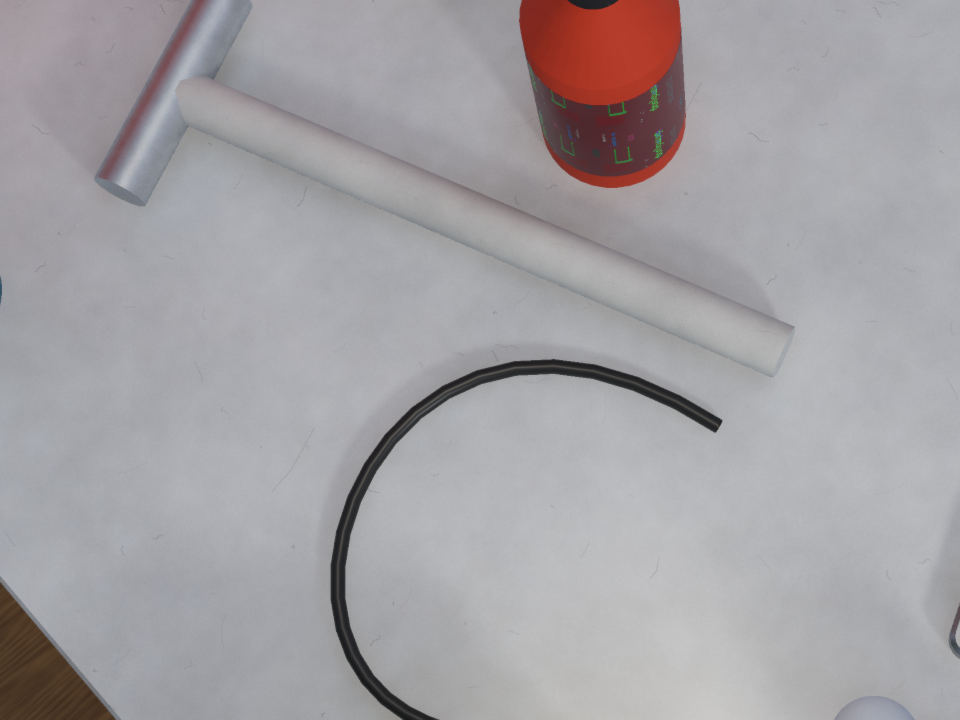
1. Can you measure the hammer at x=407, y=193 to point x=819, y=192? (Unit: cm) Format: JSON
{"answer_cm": 18.8}
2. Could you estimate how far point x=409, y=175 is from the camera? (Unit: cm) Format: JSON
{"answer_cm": 105.0}
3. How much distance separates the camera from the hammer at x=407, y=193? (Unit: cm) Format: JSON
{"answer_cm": 104.7}
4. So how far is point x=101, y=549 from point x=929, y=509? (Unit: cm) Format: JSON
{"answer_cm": 37.0}
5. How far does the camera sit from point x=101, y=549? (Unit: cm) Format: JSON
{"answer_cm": 104.2}
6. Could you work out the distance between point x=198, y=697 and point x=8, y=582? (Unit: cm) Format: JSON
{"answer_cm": 10.4}
